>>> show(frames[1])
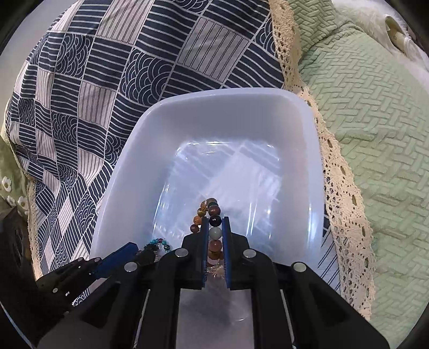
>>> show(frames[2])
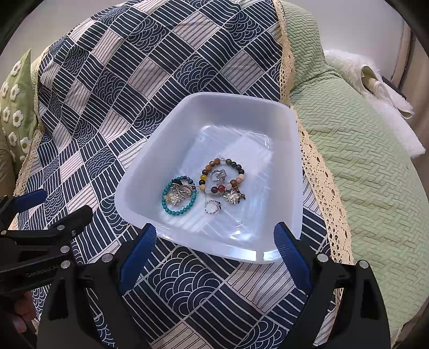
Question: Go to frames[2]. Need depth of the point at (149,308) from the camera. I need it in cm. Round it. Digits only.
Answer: 15

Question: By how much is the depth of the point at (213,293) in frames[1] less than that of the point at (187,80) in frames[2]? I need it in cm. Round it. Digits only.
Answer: 14

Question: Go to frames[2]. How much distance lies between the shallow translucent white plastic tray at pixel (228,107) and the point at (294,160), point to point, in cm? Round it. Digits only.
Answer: 19

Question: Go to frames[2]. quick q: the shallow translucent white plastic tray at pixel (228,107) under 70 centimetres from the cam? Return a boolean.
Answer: True

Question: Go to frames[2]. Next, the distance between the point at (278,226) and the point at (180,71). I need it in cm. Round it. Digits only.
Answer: 33

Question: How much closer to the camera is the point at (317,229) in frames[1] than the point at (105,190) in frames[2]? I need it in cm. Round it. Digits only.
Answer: 16

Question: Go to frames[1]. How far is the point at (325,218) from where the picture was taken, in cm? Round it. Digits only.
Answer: 13

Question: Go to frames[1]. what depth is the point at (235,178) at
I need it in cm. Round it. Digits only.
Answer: 20

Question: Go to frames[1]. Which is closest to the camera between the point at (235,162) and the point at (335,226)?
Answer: point at (335,226)

